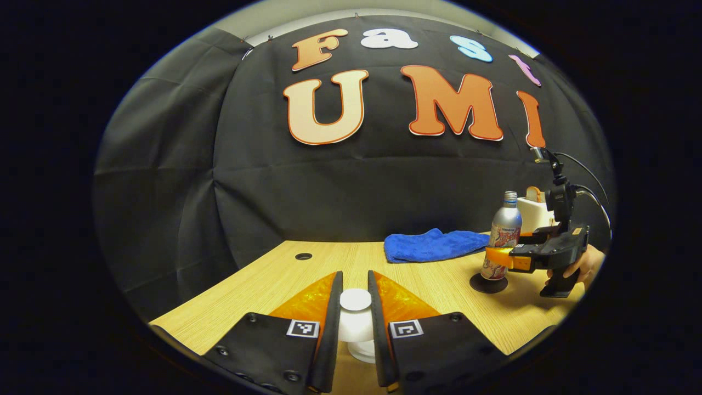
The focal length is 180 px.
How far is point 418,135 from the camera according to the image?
490 millimetres

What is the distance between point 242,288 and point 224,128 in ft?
2.251

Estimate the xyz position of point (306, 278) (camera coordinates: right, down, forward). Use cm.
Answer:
(-11.4, 22.5, 39.2)

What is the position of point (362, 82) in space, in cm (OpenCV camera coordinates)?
(3.5, -45.6, 47.3)

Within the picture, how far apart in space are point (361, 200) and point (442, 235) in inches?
12.00

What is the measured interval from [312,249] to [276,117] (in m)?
0.580

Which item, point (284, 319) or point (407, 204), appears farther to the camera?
point (407, 204)

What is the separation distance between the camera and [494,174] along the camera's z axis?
18.08 inches

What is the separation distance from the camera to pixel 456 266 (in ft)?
1.192

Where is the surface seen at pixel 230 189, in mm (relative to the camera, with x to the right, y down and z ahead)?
(-493, -50, 590)

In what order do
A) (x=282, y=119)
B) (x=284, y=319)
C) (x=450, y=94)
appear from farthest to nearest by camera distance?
(x=282, y=119) → (x=450, y=94) → (x=284, y=319)

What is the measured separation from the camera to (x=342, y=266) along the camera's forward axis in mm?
457

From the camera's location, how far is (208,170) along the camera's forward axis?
513mm

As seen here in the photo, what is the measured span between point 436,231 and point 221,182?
84.4 centimetres

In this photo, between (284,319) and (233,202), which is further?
(233,202)

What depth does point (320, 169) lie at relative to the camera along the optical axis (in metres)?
0.584

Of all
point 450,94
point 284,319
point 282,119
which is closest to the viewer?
point 284,319

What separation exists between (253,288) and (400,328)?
15.78 inches

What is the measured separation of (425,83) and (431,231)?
0.572m

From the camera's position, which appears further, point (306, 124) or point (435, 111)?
point (306, 124)

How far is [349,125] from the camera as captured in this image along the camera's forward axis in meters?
0.526

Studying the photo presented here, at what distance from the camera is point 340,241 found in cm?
64.6

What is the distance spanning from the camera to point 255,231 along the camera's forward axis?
2.109ft
